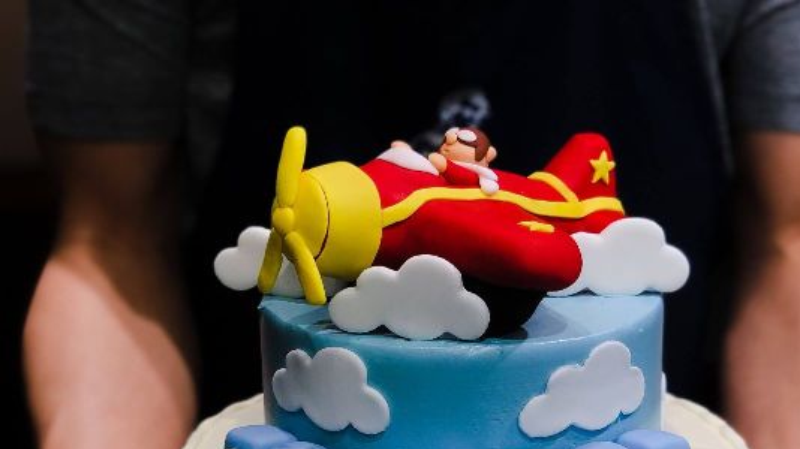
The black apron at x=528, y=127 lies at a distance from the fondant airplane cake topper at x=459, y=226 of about 0.27 m.
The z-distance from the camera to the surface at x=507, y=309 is 0.90 m.
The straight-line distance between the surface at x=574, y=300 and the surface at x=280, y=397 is 0.13 m.
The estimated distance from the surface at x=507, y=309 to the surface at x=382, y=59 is 0.28 m.
